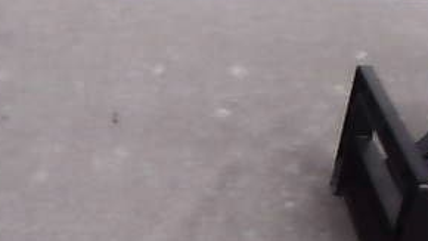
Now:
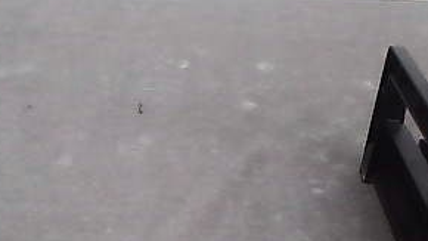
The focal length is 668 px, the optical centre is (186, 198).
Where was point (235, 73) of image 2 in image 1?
[210, 78]
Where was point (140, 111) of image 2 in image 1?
[116, 121]
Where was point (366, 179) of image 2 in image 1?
[337, 192]
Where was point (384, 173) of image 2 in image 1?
[353, 187]
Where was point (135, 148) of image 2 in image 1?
[110, 161]
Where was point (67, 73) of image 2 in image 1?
[42, 80]
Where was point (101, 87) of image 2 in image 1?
[76, 96]
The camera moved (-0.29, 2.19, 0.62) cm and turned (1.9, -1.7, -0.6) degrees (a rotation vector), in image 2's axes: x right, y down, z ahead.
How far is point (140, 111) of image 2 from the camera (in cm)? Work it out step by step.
In image 1: (116, 121)
Lens distortion: small
Corrected for the turn = (116, 121) rotated by (-1.9, 1.7, 0.6) degrees = (137, 143)
Parallax in y = 143 - 111 = 32 px
Pixels from centre = 143 - 198 = -55 px
Depth = (focal length × move down - pixels from centre × move ahead) / parallax = (668 × 2.19 - (-55) × 0.62) / 32 = (1462.92 - (-34.1)) / 32 = 1497.02 / 32 = 46.8 cm
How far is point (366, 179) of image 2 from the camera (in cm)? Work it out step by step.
In image 1: (337, 192)
Lens distortion: small
Corrected for the turn = (337, 192) rotated by (-1.9, 1.7, 0.6) degrees = (358, 216)
Parallax in y = 216 - 179 = 37 px
Pixels from centre = 216 - 198 = 18 px
Depth = (focal length × move down - pixels from centre × move ahead) / parallax = (668 × 2.19 - 18 × 0.62) / 37 = (1462.92 - 11.16) / 37 = 1451.76 / 37 = 39.2 cm
